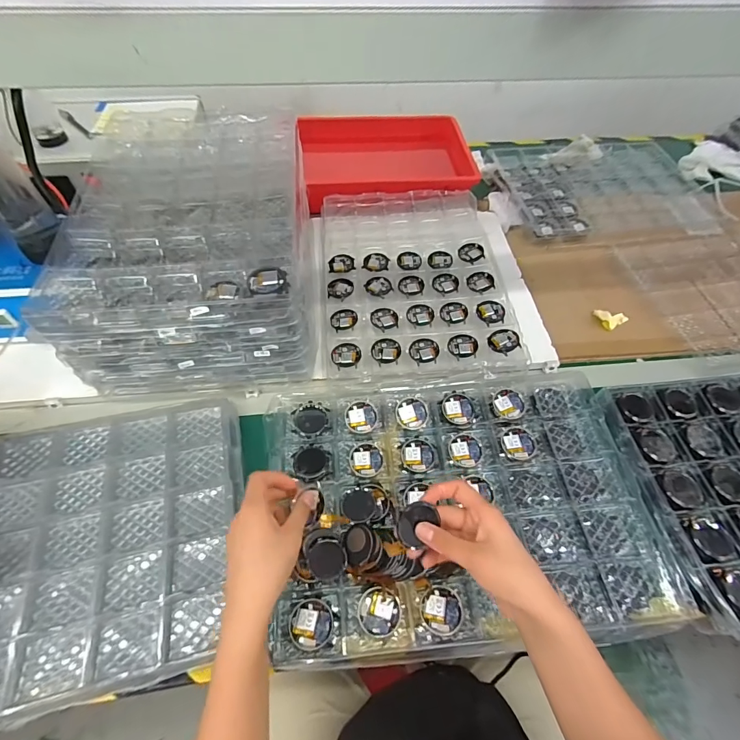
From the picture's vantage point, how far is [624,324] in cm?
67.8

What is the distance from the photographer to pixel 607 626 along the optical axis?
40.0 cm

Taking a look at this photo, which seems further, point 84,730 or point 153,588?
point 84,730

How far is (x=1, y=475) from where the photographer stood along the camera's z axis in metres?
0.484

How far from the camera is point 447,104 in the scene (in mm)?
2042

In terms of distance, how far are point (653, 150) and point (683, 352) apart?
24.11 inches

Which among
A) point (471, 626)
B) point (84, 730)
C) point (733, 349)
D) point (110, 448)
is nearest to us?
point (471, 626)

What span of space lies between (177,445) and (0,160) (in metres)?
0.427

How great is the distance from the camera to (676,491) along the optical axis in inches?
19.02

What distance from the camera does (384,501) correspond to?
18.59 inches

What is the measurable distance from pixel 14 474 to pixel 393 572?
19.11 inches

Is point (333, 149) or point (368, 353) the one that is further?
point (333, 149)

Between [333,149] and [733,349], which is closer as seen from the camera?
[733,349]

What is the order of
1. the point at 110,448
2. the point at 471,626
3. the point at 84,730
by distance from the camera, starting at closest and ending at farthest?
the point at 471,626, the point at 110,448, the point at 84,730

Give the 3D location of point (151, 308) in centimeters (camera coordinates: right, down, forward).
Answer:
(-26.4, -7.4, 47.1)

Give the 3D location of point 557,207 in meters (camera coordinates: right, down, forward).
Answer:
(0.397, -0.343, 0.823)

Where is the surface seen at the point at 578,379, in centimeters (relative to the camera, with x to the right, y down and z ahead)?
(29.5, 1.3, 55.1)

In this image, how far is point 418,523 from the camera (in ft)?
1.171

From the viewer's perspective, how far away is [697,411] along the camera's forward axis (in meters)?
0.557

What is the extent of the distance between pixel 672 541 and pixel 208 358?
1.988ft

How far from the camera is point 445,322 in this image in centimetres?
62.3

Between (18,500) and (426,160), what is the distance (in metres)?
1.083

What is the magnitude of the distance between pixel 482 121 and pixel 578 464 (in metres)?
2.128
